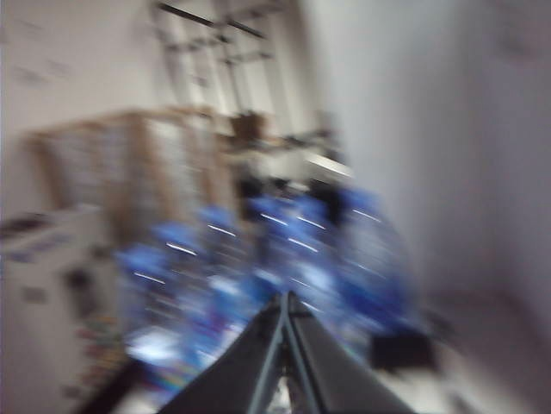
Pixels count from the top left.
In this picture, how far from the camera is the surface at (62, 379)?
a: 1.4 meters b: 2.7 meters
a: 1.4 meters
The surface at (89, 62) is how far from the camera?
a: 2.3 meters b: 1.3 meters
a: 2.3 meters
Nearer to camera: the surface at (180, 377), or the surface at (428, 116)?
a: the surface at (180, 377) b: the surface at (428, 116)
a: the surface at (180, 377)
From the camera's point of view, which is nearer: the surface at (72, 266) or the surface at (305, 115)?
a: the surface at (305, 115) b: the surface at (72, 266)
b: the surface at (72, 266)
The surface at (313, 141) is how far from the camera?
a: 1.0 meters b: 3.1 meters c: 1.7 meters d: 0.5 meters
b: 3.1 meters
